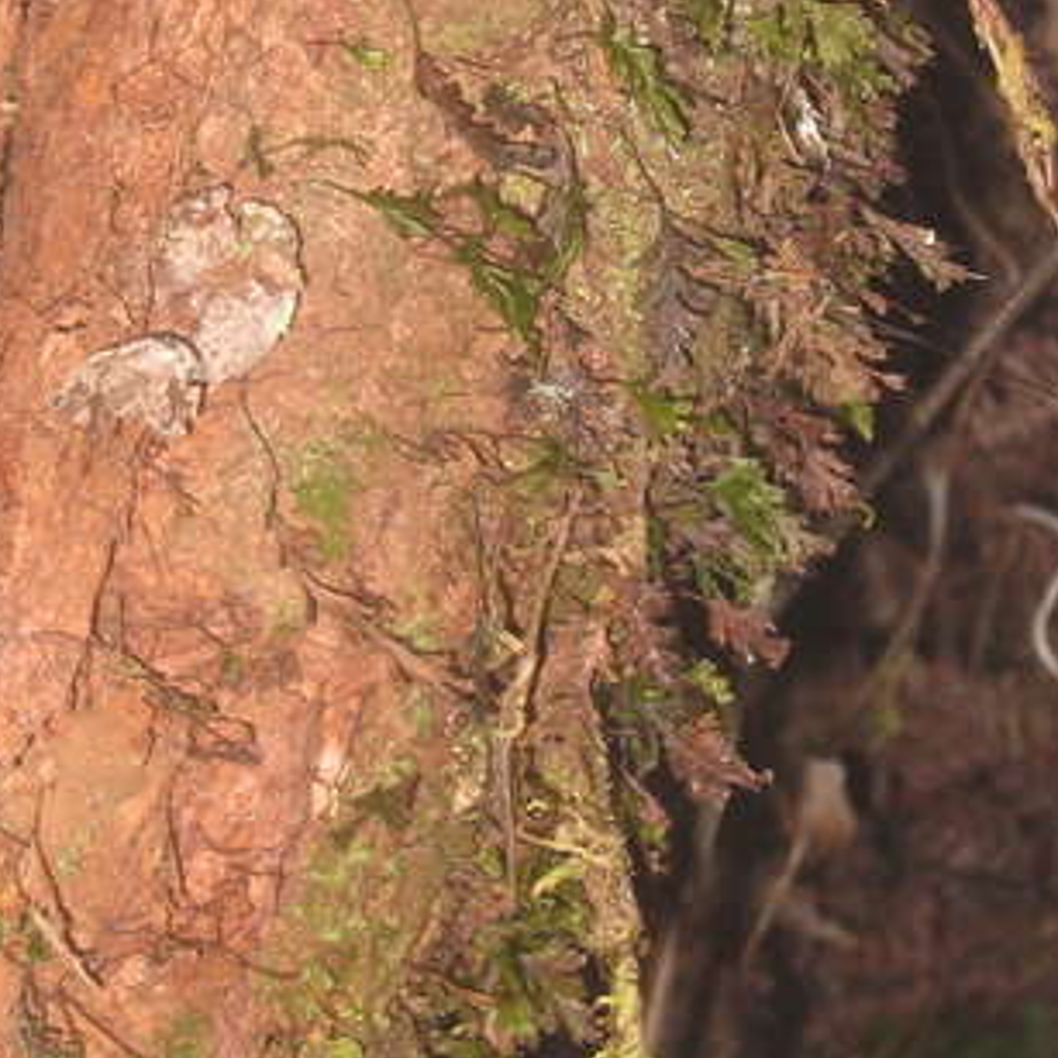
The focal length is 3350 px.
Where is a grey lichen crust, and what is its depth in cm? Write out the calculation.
Location: (194, 315)
Edges: (101, 425), (280, 211)
Apparent size = sqrt((280 - 101)^2 + (425 - 211)^2) = 279 px
Actual size ≈ 4.4 cm
Distance = focal length * actual size / apparent size = 3350 * 4.4 / 279 = 52.8 cm
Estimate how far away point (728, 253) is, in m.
0.54
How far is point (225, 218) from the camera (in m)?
0.52
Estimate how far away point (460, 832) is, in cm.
53.6
